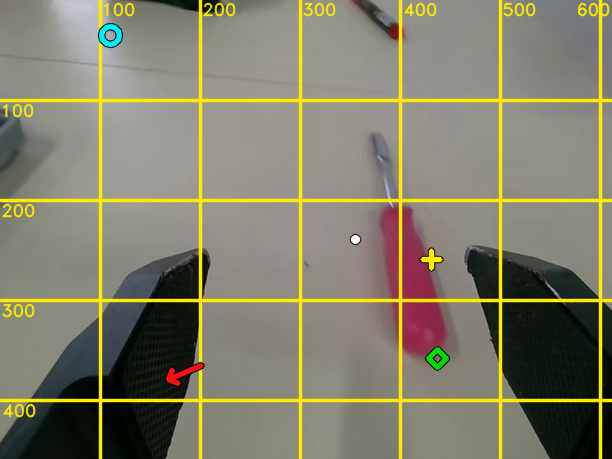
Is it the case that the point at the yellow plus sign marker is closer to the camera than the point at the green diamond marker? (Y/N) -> N
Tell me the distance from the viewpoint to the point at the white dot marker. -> It's 213 millimeters away.
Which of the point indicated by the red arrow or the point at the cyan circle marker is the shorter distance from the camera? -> The point indicated by the red arrow is nearer the lens.
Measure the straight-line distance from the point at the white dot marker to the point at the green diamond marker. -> The distance is about 76 millimeters.
